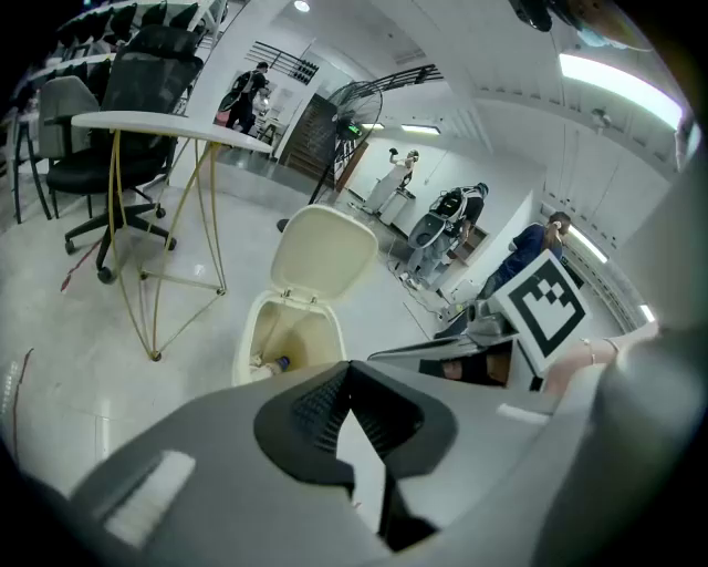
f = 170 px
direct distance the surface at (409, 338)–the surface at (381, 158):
5.12 metres.
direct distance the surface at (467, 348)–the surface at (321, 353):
0.41 metres.
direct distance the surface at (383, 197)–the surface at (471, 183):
1.78 metres.
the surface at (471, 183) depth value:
2.35 metres.
